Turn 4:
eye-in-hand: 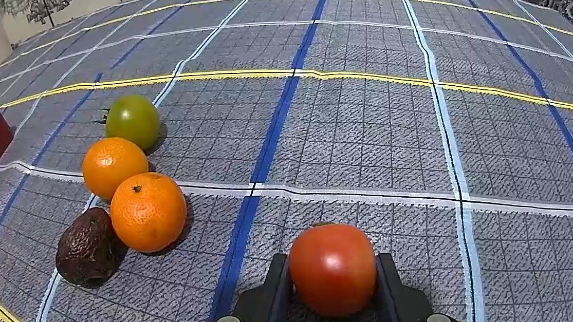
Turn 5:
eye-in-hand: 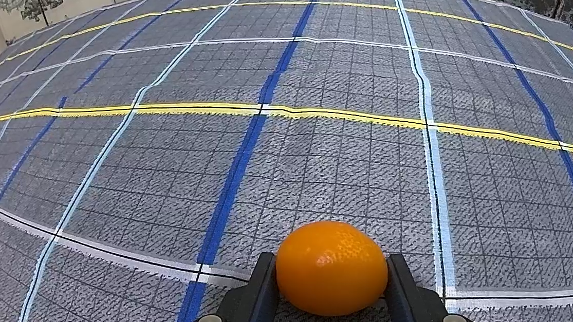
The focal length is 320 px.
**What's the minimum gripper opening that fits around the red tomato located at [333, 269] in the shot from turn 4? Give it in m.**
Roughly 0.029 meters.

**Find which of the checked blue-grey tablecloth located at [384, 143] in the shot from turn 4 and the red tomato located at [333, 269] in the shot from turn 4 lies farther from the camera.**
The checked blue-grey tablecloth sits farther back.

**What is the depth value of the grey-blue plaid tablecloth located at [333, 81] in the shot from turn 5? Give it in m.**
Somewhere near 0.213 meters.

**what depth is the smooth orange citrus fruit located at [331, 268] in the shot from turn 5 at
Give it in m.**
It's about 0.097 meters away.

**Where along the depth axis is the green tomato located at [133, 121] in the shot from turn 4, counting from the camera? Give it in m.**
Around 0.156 meters.

